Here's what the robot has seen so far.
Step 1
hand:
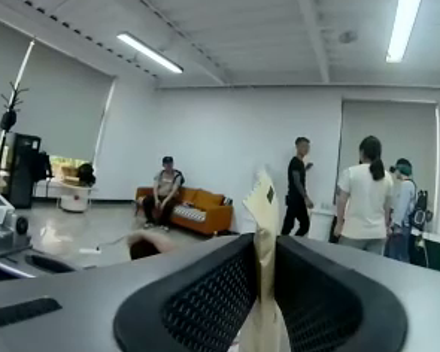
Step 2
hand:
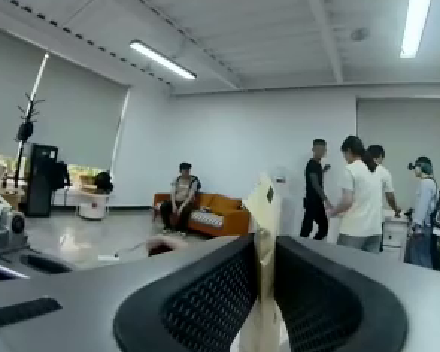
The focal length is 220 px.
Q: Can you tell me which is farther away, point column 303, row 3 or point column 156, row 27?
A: The farther one is point column 156, row 27.
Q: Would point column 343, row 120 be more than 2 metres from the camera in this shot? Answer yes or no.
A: Yes.
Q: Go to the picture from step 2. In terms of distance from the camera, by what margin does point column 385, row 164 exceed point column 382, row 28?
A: Something like 1.02 metres.
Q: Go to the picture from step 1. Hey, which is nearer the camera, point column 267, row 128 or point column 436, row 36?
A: That's point column 436, row 36.
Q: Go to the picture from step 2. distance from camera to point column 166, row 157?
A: I'd estimate 4.90 metres.
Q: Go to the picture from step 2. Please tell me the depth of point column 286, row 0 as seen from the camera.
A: 1.71 metres or so.
